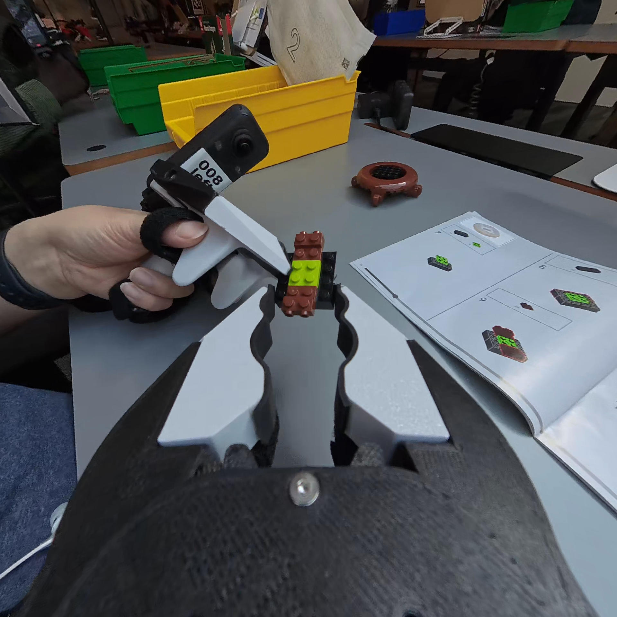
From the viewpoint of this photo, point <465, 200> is 34 cm away.
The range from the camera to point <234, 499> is 5 cm.
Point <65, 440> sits 18 cm from the camera.
